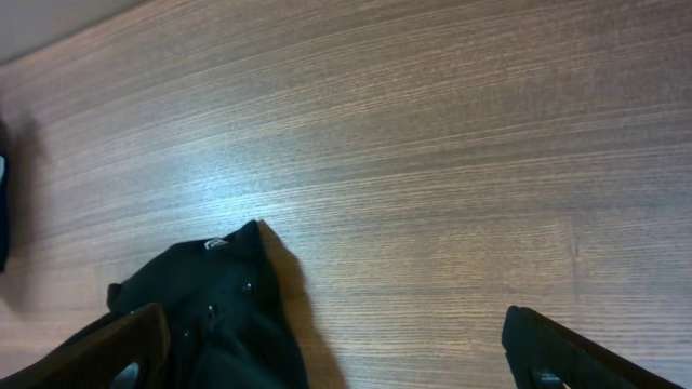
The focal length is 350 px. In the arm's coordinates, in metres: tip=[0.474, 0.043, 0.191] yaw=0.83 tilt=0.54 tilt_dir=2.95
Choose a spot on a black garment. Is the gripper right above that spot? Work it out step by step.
Black garment: at (210, 279)
Where the gripper would land: (417, 244)
Error right in the image ≈ -0.180 m
Error up in the image ≈ -0.037 m
Image right, in the arm's axes = (cos(yaw), sin(yaw)) = (cos(0.83), sin(0.83)) = (0.675, 0.738)
Image up, in the arm's axes = (-sin(yaw), cos(yaw)) = (-0.738, 0.675)
Move = error right × image right + error up × image up = -0.180 × (0.675, 0.738) + (-0.037) × (-0.738, 0.675) = (-0.094, -0.158) m
Goal = tip + move = (0.474, 0.043) + (-0.094, -0.158) = (0.380, -0.115) m
Length of the move = √((-0.094)² + (-0.158)²) = 0.184 m
Lined up (within 0.02 m)? 0.184 ≥ 0.02, so no
